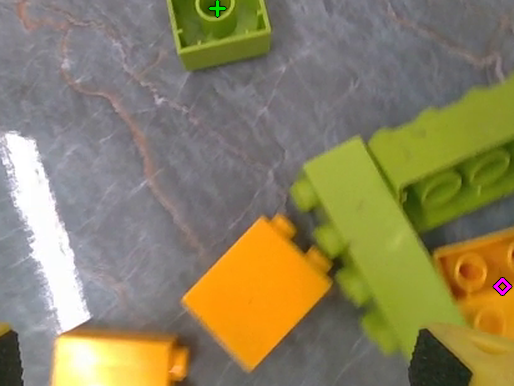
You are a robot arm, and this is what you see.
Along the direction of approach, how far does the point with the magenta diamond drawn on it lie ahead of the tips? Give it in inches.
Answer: 1.8 inches
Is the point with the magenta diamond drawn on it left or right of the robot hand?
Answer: Right
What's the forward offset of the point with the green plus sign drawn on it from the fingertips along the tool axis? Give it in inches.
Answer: 4.3 inches
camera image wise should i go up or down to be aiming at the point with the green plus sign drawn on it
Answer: Up
